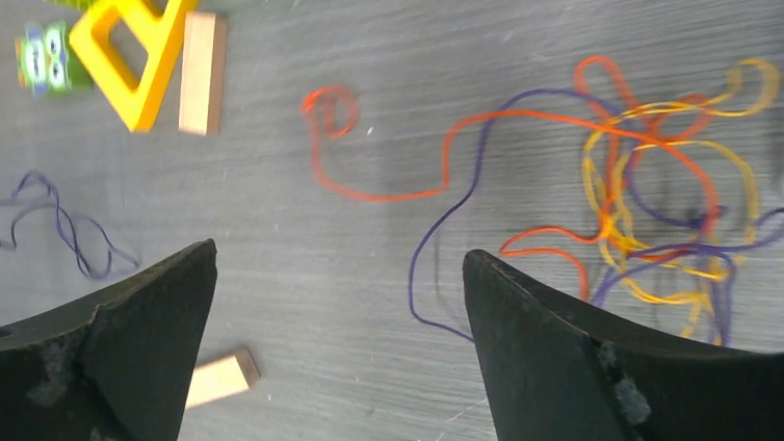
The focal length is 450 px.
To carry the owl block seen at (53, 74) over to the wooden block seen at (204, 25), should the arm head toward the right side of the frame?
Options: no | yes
yes

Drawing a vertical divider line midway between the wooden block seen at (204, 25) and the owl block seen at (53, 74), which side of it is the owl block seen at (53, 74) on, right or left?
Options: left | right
left

